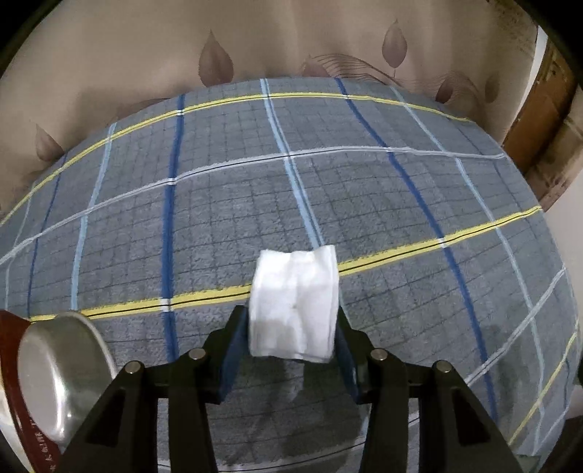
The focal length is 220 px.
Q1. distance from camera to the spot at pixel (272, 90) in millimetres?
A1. about 222 mm

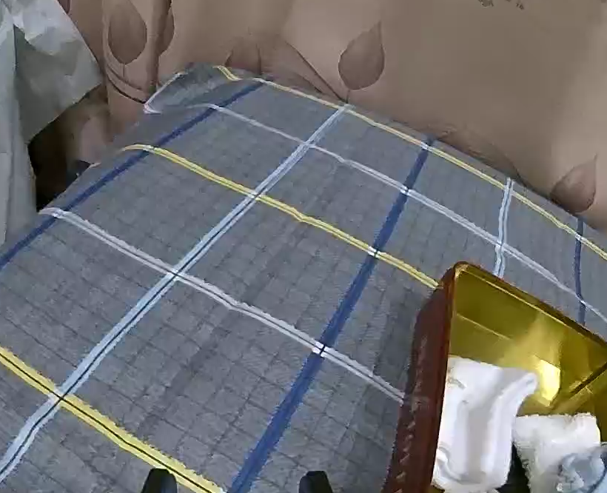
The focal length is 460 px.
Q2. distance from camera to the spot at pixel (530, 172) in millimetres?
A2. about 494 mm

